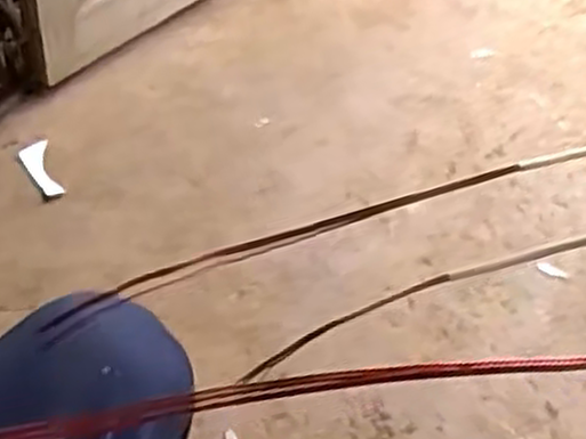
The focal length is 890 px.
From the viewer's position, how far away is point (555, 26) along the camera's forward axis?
132.7 cm

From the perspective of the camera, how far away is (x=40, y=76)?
119.2cm

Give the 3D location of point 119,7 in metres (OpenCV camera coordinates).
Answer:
(-0.229, -0.281, 1.171)

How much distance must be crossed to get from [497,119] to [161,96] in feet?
1.461

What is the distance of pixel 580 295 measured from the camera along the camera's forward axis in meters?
1.076

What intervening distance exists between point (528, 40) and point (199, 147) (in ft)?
1.629

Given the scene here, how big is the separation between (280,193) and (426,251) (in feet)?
0.628

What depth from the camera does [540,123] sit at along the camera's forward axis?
4.020ft

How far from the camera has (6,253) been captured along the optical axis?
1046mm

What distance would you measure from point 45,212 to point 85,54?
246mm

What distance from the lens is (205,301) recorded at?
1028mm

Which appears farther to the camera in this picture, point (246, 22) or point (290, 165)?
point (246, 22)

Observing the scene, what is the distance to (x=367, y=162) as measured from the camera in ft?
3.819

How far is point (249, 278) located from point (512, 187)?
1.179 feet

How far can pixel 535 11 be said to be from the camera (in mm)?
1350

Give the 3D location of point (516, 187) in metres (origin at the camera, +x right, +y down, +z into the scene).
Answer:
(0.276, -0.039, 1.159)

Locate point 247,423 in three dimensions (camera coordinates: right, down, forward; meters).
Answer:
(-0.048, 0.214, 0.930)

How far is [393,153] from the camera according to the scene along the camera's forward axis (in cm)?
117.7

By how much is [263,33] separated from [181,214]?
34.9 cm

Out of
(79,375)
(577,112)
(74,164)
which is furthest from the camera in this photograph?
(577,112)

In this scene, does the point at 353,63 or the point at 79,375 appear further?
the point at 353,63

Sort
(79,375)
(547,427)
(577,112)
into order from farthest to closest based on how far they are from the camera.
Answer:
(577,112), (547,427), (79,375)

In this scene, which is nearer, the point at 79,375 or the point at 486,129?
the point at 79,375
